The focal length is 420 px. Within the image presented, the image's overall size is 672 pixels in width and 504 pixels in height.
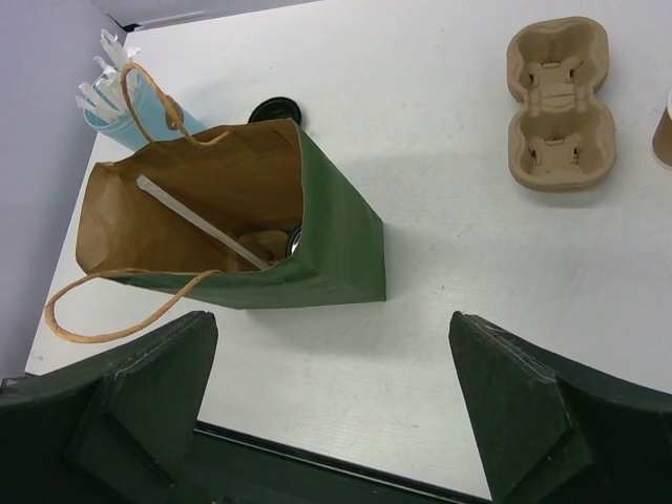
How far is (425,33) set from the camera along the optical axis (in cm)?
61.7

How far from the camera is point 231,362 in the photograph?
58.2 centimetres

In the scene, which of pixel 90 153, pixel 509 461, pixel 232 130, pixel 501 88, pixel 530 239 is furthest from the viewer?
pixel 90 153

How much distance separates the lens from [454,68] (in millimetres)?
584

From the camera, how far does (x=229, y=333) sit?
0.596m

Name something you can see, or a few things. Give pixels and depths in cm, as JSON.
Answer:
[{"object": "white straw", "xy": [201, 223], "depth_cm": 48.0}]

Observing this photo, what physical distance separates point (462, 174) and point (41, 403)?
53.6 centimetres

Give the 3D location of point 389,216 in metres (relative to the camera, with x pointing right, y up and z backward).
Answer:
(0.074, 0.045, -0.559)

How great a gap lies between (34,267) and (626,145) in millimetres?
955

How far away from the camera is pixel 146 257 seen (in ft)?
1.399

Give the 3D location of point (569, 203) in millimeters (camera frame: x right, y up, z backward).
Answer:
(278, 56, -484)

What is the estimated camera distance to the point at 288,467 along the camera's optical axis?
515 millimetres

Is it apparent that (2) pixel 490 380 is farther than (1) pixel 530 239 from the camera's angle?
No

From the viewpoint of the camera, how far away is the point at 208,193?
463 millimetres

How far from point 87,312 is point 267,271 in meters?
0.553

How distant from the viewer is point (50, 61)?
766 mm

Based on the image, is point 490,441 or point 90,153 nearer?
point 490,441

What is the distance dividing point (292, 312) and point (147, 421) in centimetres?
47.8
